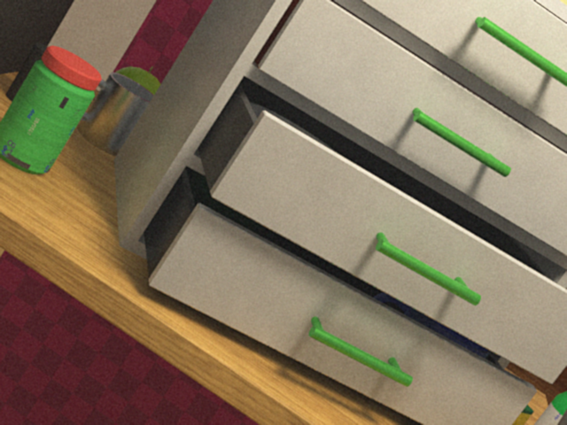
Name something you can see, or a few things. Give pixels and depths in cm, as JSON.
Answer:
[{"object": "jar", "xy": [47, 110], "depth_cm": 103.3}]

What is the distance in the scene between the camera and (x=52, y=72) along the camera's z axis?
1030mm

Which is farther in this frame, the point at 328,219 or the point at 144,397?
the point at 144,397

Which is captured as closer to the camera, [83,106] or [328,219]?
[328,219]

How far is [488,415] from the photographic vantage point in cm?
106.4

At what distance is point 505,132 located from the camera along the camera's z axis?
104.6cm

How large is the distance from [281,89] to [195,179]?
0.23 metres

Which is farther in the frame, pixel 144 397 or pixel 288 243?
pixel 144 397

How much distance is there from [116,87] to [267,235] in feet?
0.80

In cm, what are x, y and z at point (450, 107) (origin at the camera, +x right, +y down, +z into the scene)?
(15.7, -9.9, 102.7)

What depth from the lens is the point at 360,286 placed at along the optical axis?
4.195ft

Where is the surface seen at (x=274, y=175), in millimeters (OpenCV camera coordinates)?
(-8, -31, 923)

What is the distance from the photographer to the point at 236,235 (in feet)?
3.12

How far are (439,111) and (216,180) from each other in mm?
233

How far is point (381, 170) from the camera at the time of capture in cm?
121.6

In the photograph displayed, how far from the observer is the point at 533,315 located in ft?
3.34

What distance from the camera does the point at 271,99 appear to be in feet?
3.82

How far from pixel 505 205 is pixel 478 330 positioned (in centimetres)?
13.7
